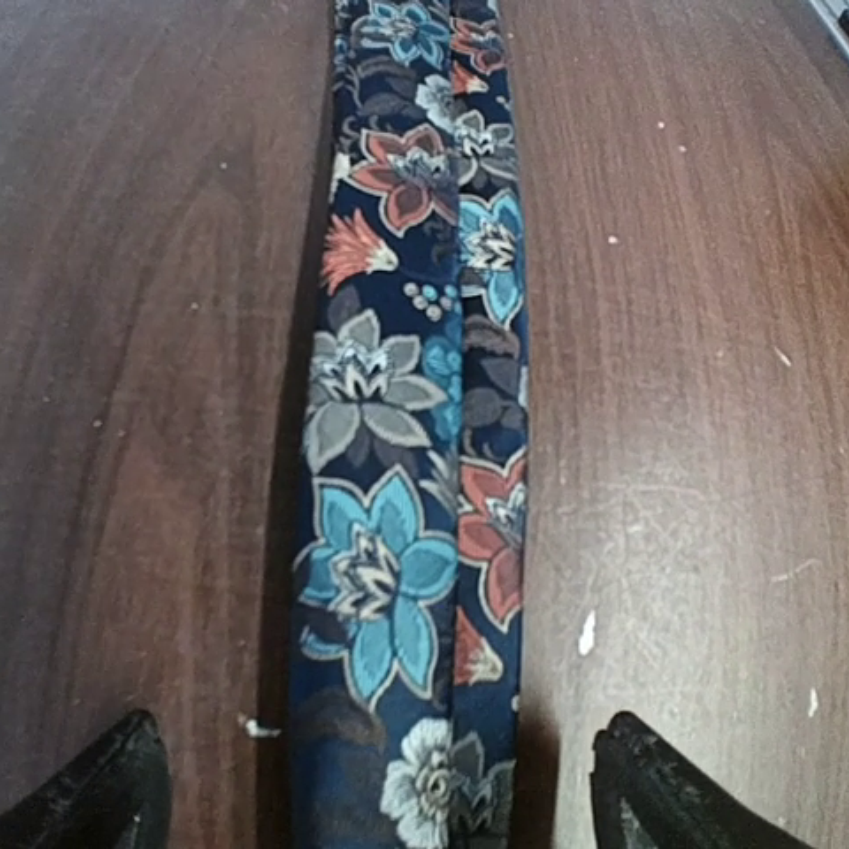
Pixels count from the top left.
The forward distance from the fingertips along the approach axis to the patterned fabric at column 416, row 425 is 4 cm.
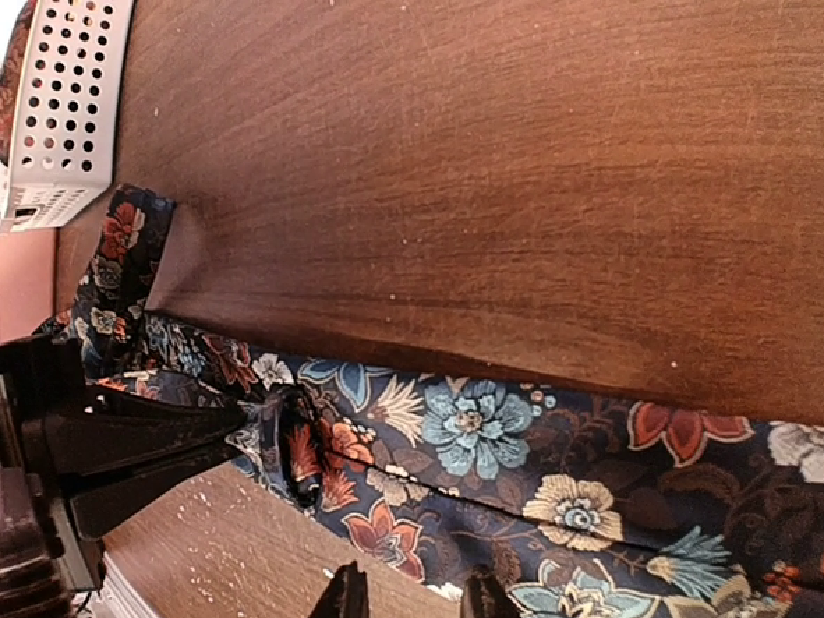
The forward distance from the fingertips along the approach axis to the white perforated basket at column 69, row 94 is 23 cm.
